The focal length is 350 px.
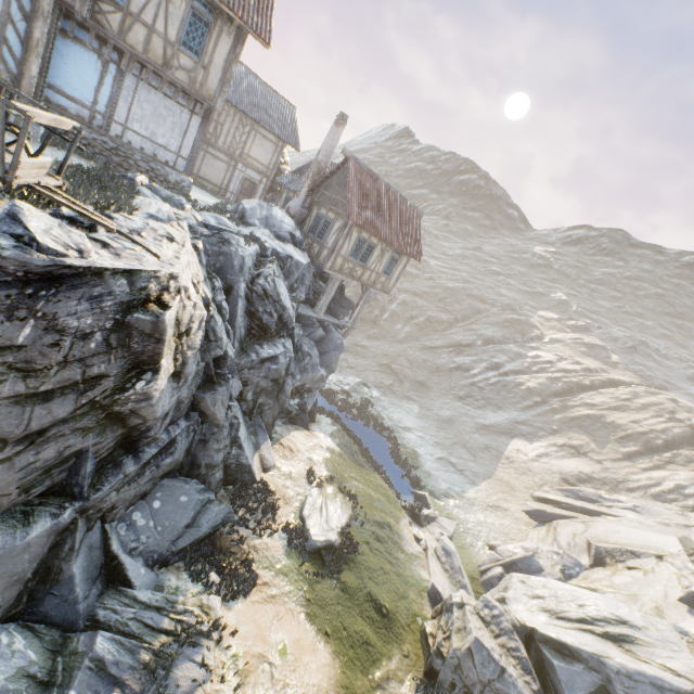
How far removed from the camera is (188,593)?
8.80 metres

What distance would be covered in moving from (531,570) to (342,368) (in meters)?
21.8

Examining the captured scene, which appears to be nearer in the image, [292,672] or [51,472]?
[51,472]

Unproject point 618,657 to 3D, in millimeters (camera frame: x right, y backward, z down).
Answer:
(8715, -11133, 9967)

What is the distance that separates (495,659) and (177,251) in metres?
14.1

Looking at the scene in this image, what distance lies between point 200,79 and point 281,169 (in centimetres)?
1871

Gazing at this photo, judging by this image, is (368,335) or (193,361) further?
(368,335)

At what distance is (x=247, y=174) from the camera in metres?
26.2

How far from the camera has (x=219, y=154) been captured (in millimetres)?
24484

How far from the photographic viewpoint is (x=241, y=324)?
1273 centimetres

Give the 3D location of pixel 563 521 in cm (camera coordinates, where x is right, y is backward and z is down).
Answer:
(1411, -2262, 1135)

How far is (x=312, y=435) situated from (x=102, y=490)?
13.8 metres

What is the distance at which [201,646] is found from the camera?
7.76 metres

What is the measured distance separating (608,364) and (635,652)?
152 feet

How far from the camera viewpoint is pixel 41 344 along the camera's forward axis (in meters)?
4.68

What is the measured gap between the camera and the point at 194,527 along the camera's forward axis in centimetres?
992

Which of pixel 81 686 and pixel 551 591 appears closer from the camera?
pixel 81 686

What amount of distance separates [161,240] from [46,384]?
10.8 ft

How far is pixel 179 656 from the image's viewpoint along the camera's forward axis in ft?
23.9

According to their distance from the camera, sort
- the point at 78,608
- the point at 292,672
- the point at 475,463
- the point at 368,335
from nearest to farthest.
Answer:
the point at 78,608
the point at 292,672
the point at 475,463
the point at 368,335

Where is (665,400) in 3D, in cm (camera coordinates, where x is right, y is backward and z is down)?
(3603, -3928, 608)

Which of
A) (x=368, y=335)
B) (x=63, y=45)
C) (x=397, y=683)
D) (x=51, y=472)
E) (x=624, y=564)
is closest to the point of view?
(x=51, y=472)

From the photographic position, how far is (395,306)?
157 feet
